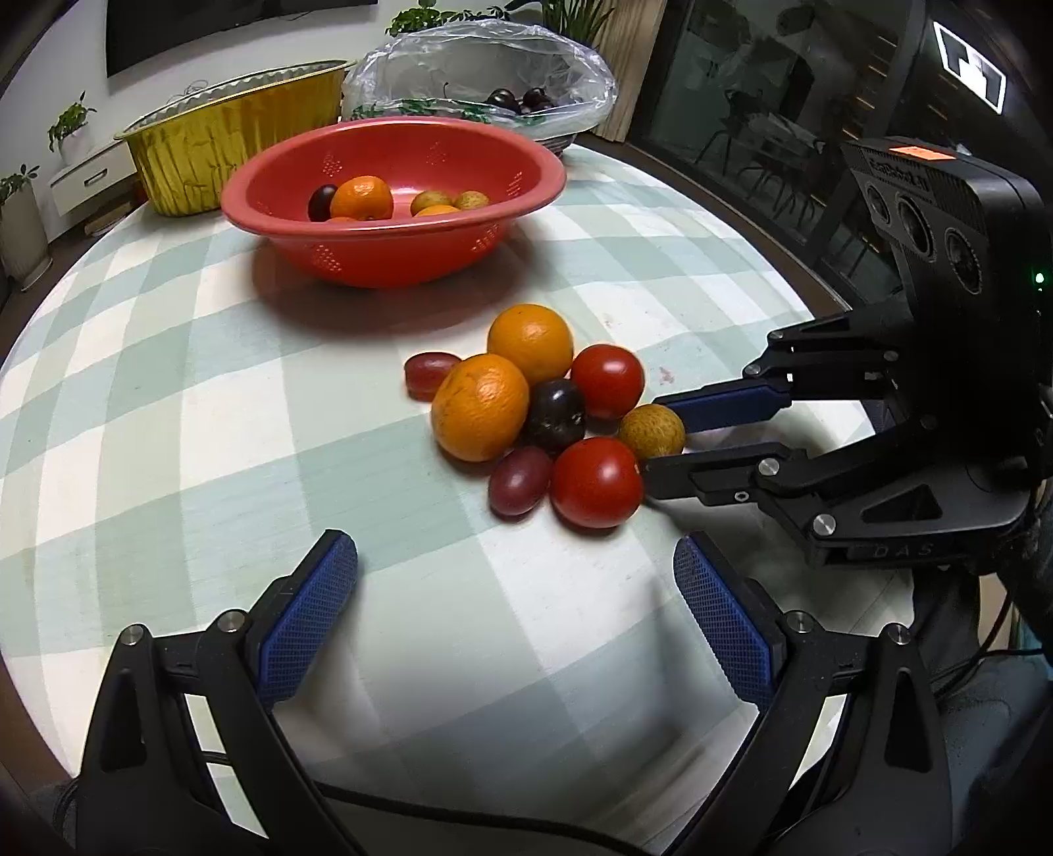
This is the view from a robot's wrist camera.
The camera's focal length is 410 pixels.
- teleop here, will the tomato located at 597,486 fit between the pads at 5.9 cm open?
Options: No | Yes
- Yes
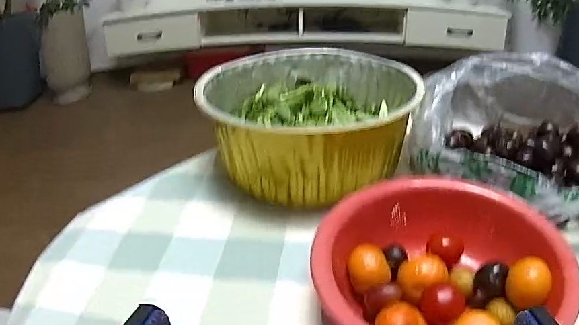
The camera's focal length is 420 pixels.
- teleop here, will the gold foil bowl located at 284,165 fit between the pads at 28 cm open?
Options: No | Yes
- Yes
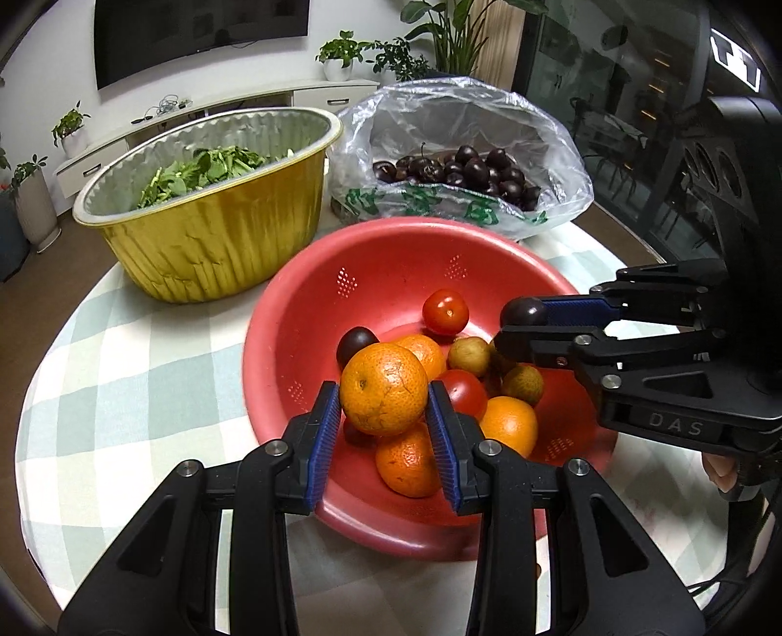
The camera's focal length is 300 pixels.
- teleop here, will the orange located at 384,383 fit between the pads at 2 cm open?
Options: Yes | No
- No
